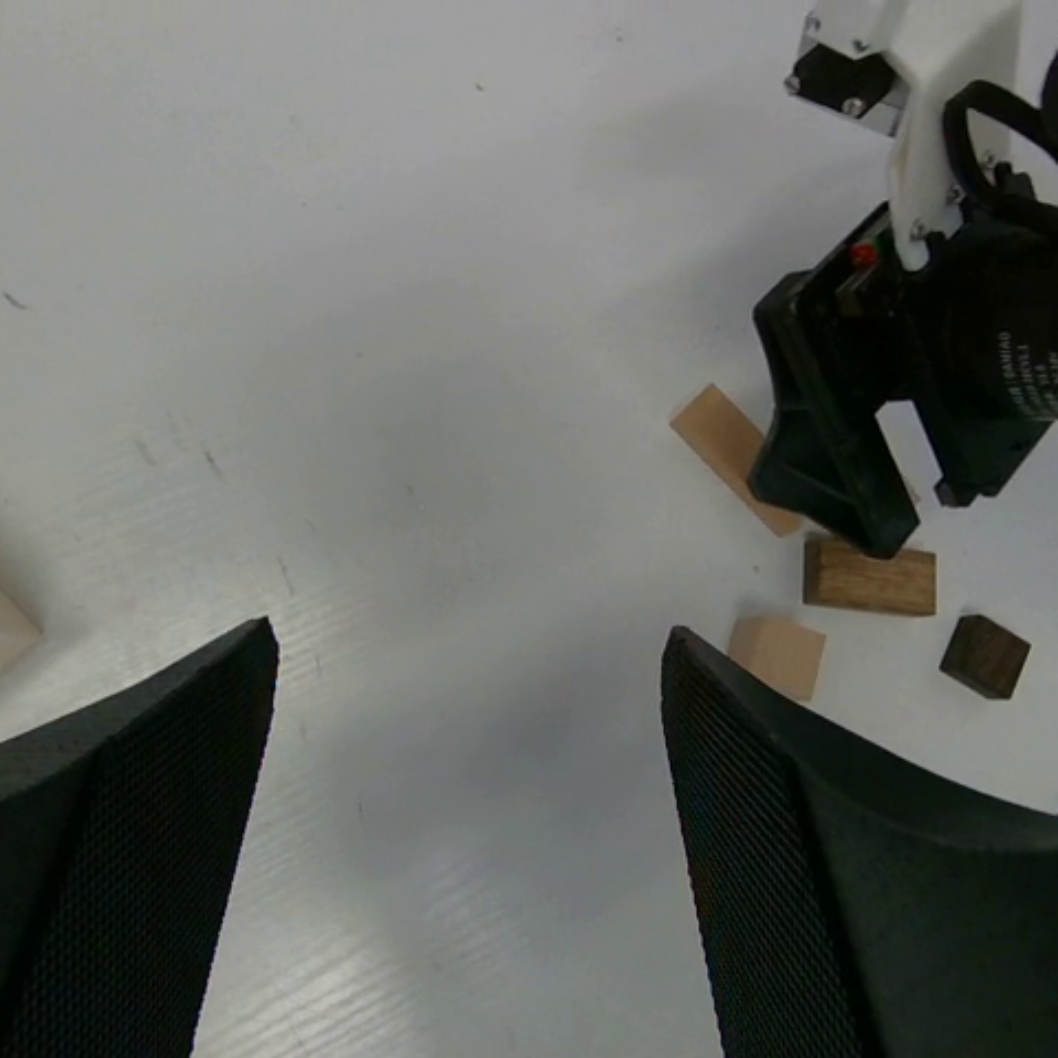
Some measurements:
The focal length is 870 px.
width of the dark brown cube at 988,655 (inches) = 1.3
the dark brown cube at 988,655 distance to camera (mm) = 397
